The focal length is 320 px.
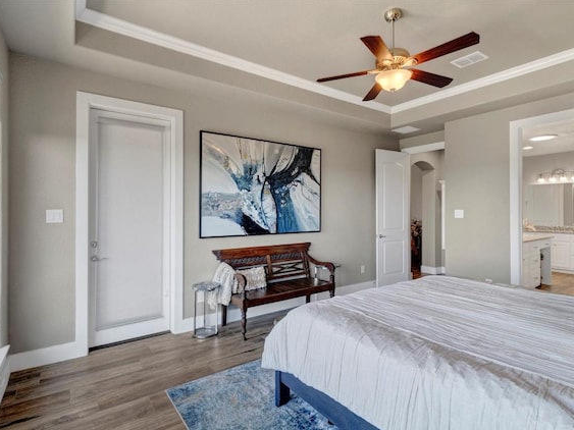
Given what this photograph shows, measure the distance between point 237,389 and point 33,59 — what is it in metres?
3.01

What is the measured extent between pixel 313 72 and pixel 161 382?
10.4ft

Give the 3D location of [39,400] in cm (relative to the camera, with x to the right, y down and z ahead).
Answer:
(-164, 123, 206)

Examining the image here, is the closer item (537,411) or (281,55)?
(537,411)

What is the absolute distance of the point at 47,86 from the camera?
2567mm

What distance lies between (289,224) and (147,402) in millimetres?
2419

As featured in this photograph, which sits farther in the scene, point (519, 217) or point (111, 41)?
point (519, 217)

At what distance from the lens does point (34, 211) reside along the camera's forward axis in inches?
98.7

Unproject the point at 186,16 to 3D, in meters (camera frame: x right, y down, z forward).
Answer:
(-0.77, -1.51, 2.40)

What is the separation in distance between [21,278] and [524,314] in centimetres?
350

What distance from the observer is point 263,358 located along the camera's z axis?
6.63ft

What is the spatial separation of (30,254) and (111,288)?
730 mm

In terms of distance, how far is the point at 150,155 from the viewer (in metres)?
3.16

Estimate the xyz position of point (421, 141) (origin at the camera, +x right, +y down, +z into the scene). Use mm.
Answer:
(2114, -1165, 5045)

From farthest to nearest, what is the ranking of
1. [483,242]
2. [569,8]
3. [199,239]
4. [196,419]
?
1. [483,242]
2. [199,239]
3. [569,8]
4. [196,419]

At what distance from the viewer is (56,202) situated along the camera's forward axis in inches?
102

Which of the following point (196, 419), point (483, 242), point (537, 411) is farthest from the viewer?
point (483, 242)

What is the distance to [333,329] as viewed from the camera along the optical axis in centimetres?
164

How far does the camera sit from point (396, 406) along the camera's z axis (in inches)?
50.5

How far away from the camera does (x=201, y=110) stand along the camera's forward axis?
11.0 feet

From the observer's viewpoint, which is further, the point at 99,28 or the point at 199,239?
the point at 199,239

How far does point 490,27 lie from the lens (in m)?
2.56

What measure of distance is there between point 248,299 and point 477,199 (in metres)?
3.13
